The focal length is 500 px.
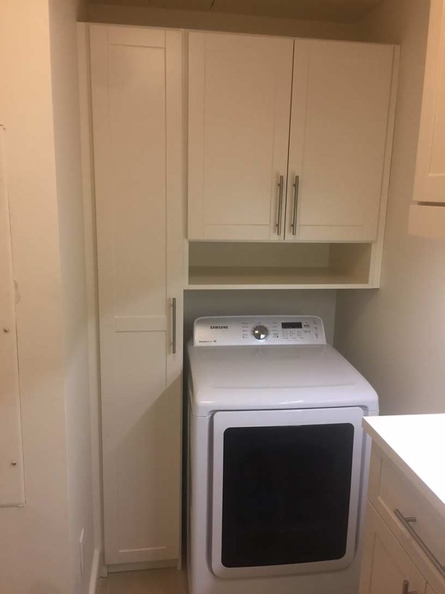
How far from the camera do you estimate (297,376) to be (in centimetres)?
189

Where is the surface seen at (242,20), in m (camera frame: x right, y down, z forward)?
(0.09, -1.21, 2.18)

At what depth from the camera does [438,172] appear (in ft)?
3.94

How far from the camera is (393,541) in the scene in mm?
1271

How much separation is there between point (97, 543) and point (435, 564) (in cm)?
157

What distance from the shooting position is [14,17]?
128 centimetres

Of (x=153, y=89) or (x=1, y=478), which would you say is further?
(x=153, y=89)

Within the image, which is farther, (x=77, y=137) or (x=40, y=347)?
(x=77, y=137)

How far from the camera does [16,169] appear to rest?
135cm

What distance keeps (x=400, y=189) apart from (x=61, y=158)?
1245mm

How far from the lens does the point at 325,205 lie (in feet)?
6.52

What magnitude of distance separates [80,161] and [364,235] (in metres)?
1.14

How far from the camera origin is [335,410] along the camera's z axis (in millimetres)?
1767

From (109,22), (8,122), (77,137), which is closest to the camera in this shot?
(8,122)

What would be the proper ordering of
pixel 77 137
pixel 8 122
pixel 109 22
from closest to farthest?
pixel 8 122 < pixel 77 137 < pixel 109 22

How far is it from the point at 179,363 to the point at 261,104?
3.47 feet

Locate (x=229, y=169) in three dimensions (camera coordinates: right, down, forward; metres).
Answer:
(0.03, -0.49, 1.90)

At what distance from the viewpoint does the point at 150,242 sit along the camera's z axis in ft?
6.31

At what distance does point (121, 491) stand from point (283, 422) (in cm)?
84

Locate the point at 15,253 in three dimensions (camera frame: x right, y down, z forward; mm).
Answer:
(-577, -122, 1393)

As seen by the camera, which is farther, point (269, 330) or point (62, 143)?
point (269, 330)

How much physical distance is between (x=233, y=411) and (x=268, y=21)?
5.52 feet

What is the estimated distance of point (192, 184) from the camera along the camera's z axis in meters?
1.89
